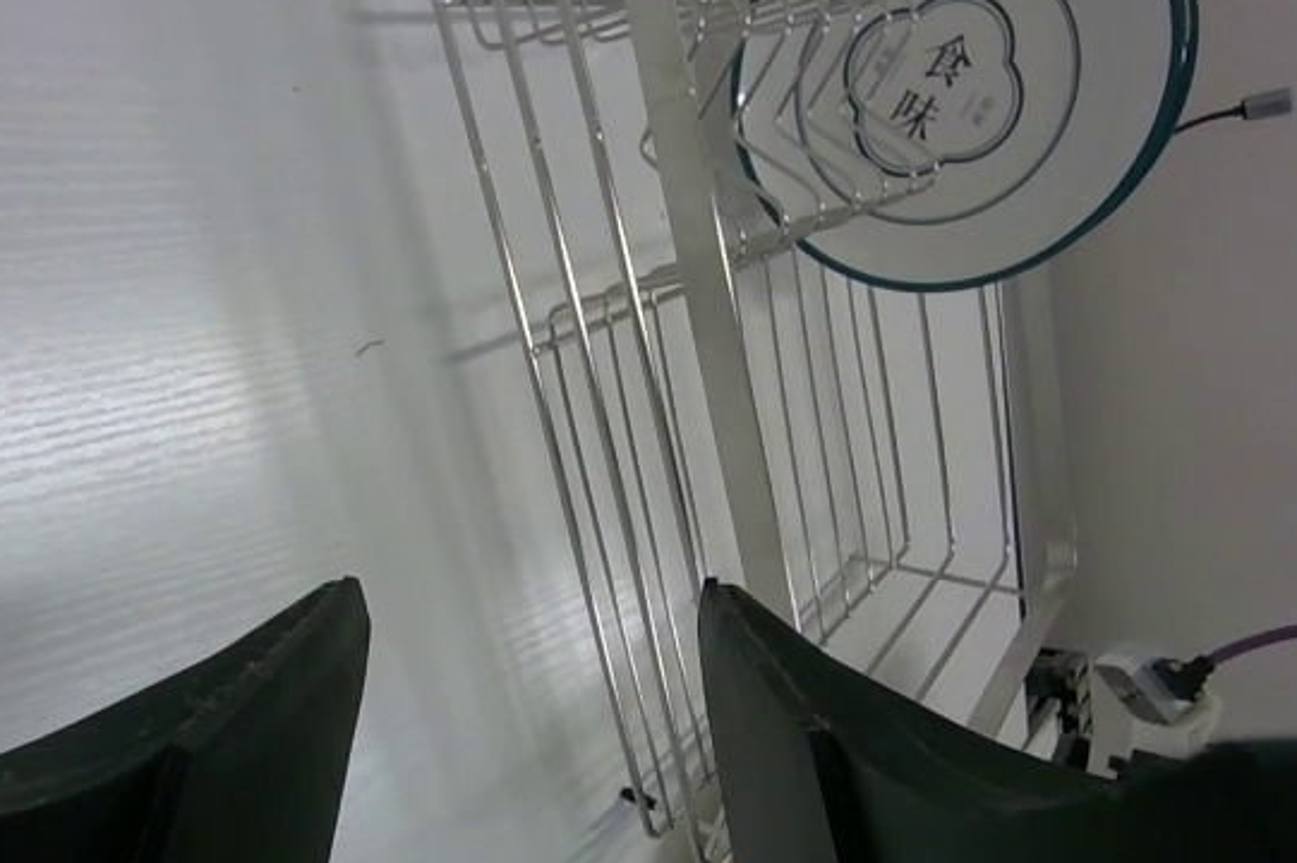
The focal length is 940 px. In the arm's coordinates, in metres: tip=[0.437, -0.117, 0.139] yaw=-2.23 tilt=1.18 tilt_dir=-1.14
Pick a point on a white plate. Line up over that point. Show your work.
White plate: pixel (1044, 70)
Going straight down, the gripper lands at: (160, 592)
Gap right in the image ~ 0.312 m
Gap up in the image ~ 0.214 m
Image right, in the arm's axes = (cos(yaw), sin(yaw)) = (cos(-2.23), sin(-2.23)) = (-0.612, -0.790)
Image up, in the arm's axes = (-sin(yaw), cos(yaw)) = (0.790, -0.612)
Move = gap right * image right + gap up * image up = 0.312 * (-0.612, -0.790) + 0.214 * (0.790, -0.612) = (-0.022, -0.377) m
Goal = tip + move = (0.437, -0.117) + (-0.022, -0.377) = (0.415, -0.494) m
Distance to move = sqrt((-0.022)**2 + (-0.377)**2) = 0.378 m
Lined up before the move (within 0.02 m)? 0.378 >= 0.02, so no
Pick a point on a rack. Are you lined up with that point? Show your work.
Rack: pixel (804, 495)
Going straight down, the gripper lands at: (160, 592)
Gap right in the image ~ 0.345 m
Gap up in the image ~ 0.042 m
Image right, in the arm's axes = (cos(yaw), sin(yaw)) = (cos(-2.23), sin(-2.23)) = (-0.612, -0.790)
Image up, in the arm's axes = (-sin(yaw), cos(yaw)) = (0.790, -0.612)
Move = gap right * image right + gap up * image up = 0.345 * (-0.612, -0.790) + 0.042 * (0.790, -0.612) = (-0.178, -0.298) m
Goal = tip + move = (0.437, -0.117) + (-0.178, -0.298) = (0.259, -0.415) m
Distance to move = sqrt((-0.178)**2 + (-0.298)**2) = 0.347 m
Lined up (within 0.02 m)? 0.347 >= 0.02, so no
